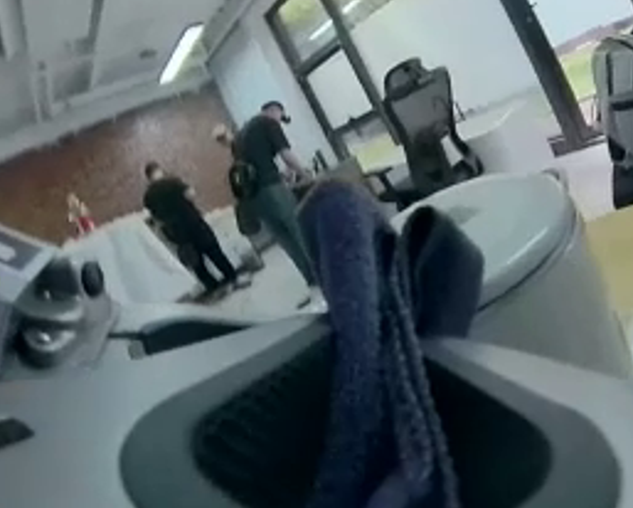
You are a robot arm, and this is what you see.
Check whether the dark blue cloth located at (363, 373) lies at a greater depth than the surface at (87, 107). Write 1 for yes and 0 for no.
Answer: 0
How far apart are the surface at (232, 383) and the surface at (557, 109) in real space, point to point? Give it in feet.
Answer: 9.8 feet
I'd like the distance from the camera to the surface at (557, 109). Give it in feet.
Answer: 7.3 feet
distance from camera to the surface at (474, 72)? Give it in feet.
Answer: 8.3 feet
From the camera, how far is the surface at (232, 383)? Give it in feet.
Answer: 0.3 feet
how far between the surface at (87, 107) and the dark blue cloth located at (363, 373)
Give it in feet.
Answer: 16.8 feet
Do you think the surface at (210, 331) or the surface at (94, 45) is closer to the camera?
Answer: the surface at (210, 331)
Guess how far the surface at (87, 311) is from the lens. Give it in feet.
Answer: 0.5 feet
